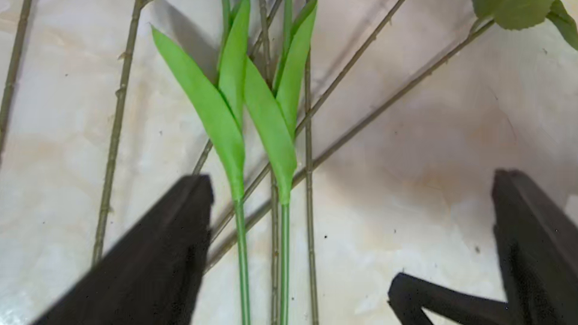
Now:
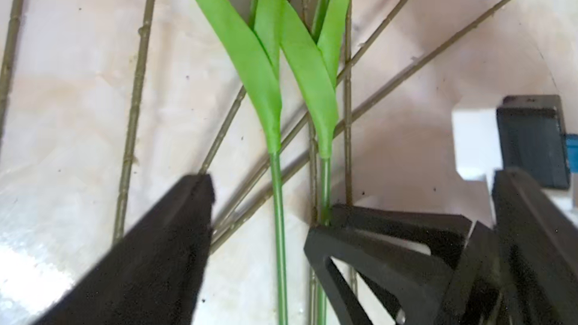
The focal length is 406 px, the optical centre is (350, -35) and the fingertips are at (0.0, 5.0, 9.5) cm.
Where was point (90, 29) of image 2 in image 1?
[74, 93]
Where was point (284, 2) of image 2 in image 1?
[246, 60]
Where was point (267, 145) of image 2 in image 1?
[231, 193]
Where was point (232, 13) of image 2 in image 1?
[198, 74]
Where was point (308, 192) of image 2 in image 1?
[270, 237]
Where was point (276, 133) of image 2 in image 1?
[240, 182]
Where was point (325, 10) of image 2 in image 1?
[283, 66]
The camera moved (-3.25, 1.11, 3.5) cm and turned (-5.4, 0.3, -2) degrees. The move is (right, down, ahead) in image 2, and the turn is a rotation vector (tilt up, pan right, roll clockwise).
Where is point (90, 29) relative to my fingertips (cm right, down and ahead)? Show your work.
Same point in image 1: (74, 93)
Lens distortion: small
Corrected for the turn = (74, 93) rotated by (5.4, -0.3, 2) degrees = (74, 43)
Disparity in x = 74 − 90 = -16 px
Pixels from centre = 74 − 350 = -276 px
Depth = (focal length × move right − pixels from centre × move ahead) ÷ disparity = (406 × (-3.25) − (-276) × 3.5) ÷ (-16) = (-1319.5 − (-966)) ÷ (-16) = -353.5 ÷ (-16) = 22.1 cm
Right of the camera ≈ -14.2 cm
Down from the camera ≈ 3.3 cm
Offset = (right, down, depth) − fingertips = (-14.2, 3.3, 22.1) − (0.0, 5.0, 9.5) = (-14.2, -1.7, 12.6) cm
Would closing now pinch that exact spot? no
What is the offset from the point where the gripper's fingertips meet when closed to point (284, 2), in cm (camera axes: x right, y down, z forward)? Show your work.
Same point in image 1: (246, 60)
Lens distortion: small
Corrected for the turn = (246, 60) rotated by (5.4, -0.3, 2) degrees = (243, 17)
Disparity in x = 243 − 284 = -41 px
Pixels from centre = 243 − 350 = -107 px
Depth = (focal length × move right − pixels from centre × move ahead) ÷ disparity = (406 × (-3.25) − (-107) × 3.5) ÷ (-41) = (-1319.5 − (-374.5)) ÷ (-41) = -945 ÷ (-41) = 23.0 cm
Right of the camera = (x − centre x) × depth ÷ focal length = (284 − 350) × 23.0 ÷ 406 = -3.7 cm
Down from the camera = (y − centre y) × depth ÷ focal length = (2 − (-35)) × 23.0 ÷ 406 = 2.1 cm
Offset = (right, down, depth) − fingertips = (-3.7, 2.1, 23.0) − (0.0, 5.0, 9.5) = (-3.7, -2.9, 13.5) cm
Would closing now pinch that exact spot? no
